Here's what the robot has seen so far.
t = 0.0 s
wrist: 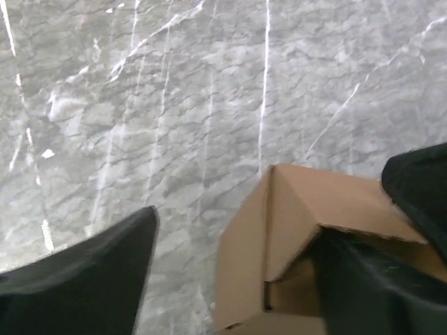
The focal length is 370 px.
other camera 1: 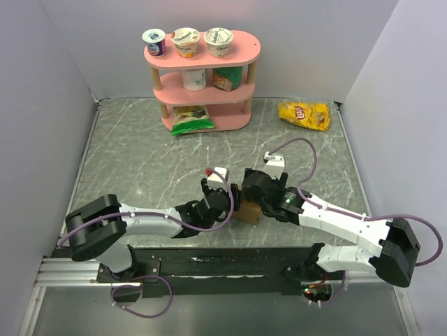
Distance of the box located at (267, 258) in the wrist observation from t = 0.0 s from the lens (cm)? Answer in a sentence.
The depth of the box located at (267, 258) in the wrist observation from t = 0.0 s is 14.8 cm.
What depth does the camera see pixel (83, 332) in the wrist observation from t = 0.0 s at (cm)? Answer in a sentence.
The camera is separated from pixel (83, 332) in the wrist observation from t = 0.0 s by 8.5 cm.
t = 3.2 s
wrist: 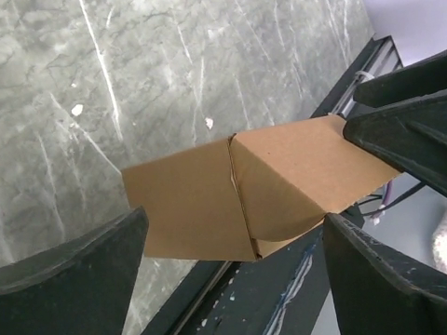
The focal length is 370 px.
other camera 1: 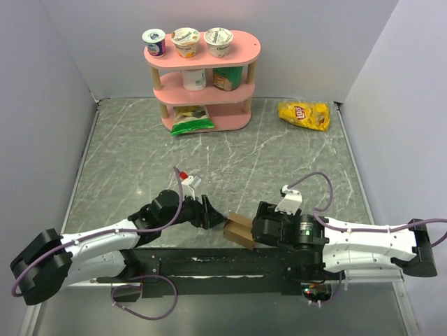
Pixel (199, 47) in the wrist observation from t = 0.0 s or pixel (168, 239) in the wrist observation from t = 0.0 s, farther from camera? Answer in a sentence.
Measured from the camera, the farther of pixel (199, 47) in the wrist observation from t = 0.0 s and pixel (168, 239) in the wrist observation from t = 0.0 s is pixel (199, 47) in the wrist observation from t = 0.0 s.
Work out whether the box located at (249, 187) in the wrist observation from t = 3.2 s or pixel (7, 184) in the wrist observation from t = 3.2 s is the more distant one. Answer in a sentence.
Of the box located at (249, 187) in the wrist observation from t = 3.2 s and pixel (7, 184) in the wrist observation from t = 3.2 s, the one farther from the camera is pixel (7, 184) in the wrist observation from t = 3.2 s.
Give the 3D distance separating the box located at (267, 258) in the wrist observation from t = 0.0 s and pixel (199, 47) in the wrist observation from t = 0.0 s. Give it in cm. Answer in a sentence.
Pixel (199, 47) in the wrist observation from t = 0.0 s lies at a distance from the box located at (267, 258) in the wrist observation from t = 0.0 s of about 19.4 cm.
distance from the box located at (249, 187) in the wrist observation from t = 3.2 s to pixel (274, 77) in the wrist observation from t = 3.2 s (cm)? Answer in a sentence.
Measured point to point, the box located at (249, 187) in the wrist observation from t = 3.2 s and pixel (274, 77) in the wrist observation from t = 3.2 s are 23.6 cm apart.
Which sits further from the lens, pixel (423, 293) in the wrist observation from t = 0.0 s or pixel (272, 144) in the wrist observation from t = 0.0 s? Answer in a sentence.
Comparing pixel (423, 293) in the wrist observation from t = 0.0 s and pixel (272, 144) in the wrist observation from t = 0.0 s, the more distant object is pixel (272, 144) in the wrist observation from t = 0.0 s.
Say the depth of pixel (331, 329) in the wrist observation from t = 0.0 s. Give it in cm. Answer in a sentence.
In camera coordinates, pixel (331, 329) in the wrist observation from t = 0.0 s has a depth of 10.9 cm.
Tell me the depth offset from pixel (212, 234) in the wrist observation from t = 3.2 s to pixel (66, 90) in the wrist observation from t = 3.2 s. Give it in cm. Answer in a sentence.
Behind pixel (212, 234) in the wrist observation from t = 3.2 s, at a greater camera distance, sits pixel (66, 90) in the wrist observation from t = 3.2 s, by 4.2 cm.
